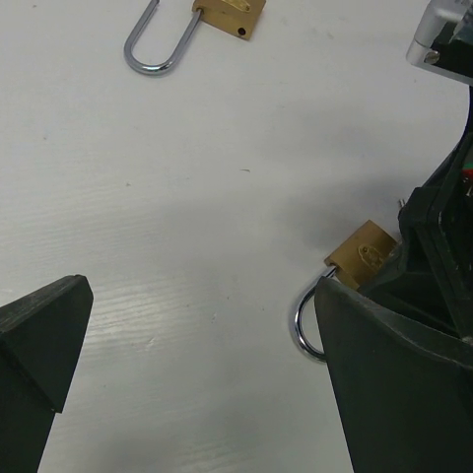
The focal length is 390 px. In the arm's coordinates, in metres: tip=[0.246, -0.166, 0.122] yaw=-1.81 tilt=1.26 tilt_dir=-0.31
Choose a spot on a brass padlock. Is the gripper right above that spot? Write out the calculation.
Brass padlock: at (236, 17)
Spot straight below the gripper: (173, 323)
Gap right in the picture ≈ 0.040 m
Gap up in the picture ≈ 0.263 m
Picture right, in the arm's axes = (cos(yaw), sin(yaw)) = (cos(-1.81), sin(-1.81)) = (-0.237, -0.972)
Picture up, in the arm's axes = (-sin(yaw), cos(yaw)) = (0.972, -0.237)
Move = gap right · picture right + gap up · picture up = 0.040 · (-0.237, -0.972) + 0.263 · (0.972, -0.237) = (0.246, -0.101) m
Goal = tip + move = (0.246, -0.166) + (0.246, -0.101) = (0.492, -0.267) m
Distance to move = √(0.246² + (-0.101)²) = 0.266 m
Lined up (within 0.02 m)? 0.266 ≥ 0.02, so no
